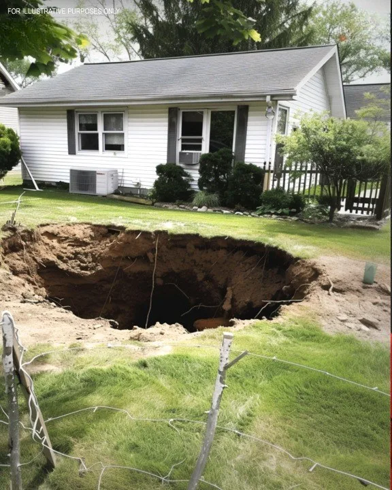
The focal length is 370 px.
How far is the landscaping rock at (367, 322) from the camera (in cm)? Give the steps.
Endpoints: (358, 319), (379, 327)
Real span ≈ 16.2 cm
Span in the image = √((379 − 358)² + (327 − 319)²) = 22 px
Depth = focal length × real span ÷ span in the image = 370 × 16.2 ÷ 22 = 272.5 cm
